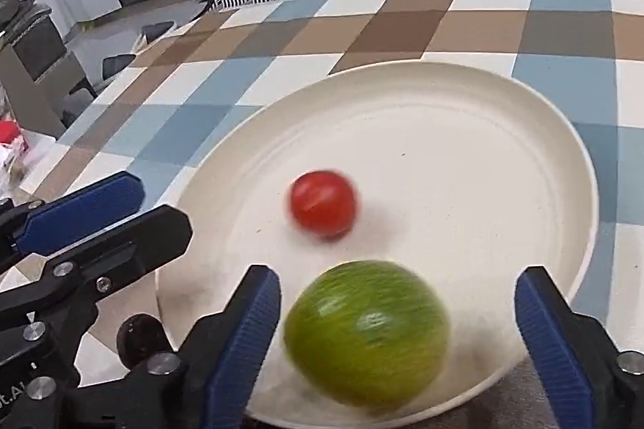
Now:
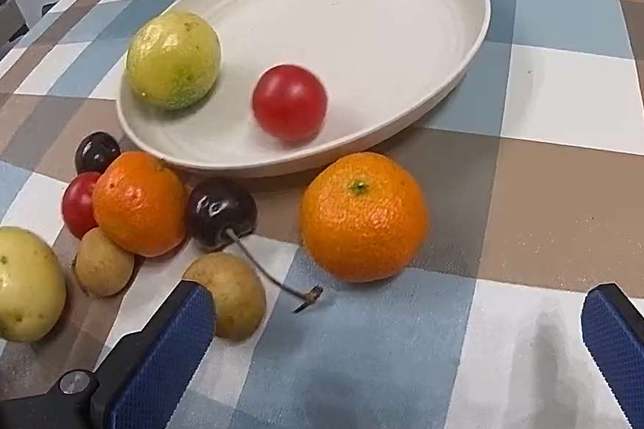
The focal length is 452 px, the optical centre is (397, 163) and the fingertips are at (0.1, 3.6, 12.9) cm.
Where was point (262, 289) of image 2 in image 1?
out of view
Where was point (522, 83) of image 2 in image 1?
[628, 287]
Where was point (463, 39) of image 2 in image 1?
[564, 228]
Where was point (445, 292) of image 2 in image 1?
out of view
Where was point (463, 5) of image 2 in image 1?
[561, 174]
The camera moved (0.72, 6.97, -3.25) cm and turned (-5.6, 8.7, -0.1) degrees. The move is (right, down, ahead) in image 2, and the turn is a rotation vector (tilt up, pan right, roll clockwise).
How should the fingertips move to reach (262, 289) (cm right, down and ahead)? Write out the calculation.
In image 1: out of view, so can't triangulate
Depth by eye ≈ 14.1 cm
Right of the camera ≈ -4.5 cm
Down from the camera ≈ 4.2 cm
Offset = (right, down, depth) - fingertips = (-4.5, 4.2, 14.1) - (0.1, 3.6, 12.9) = (-4.6, 0.6, 1.2) cm
Between the fingers? maybe
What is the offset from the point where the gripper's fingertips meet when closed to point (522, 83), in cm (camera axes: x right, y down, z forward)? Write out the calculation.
In image 1: (628, 287)
Lens distortion: too large to triangulate
Depth by eye ≈ 20.4 cm
Right of the camera ≈ 5.9 cm
Down from the camera ≈ -3.7 cm
Offset = (right, down, depth) - fingertips = (5.9, -3.7, 20.4) - (0.1, 3.6, 12.9) = (5.8, -7.3, 7.5) cm
Between the fingers? no
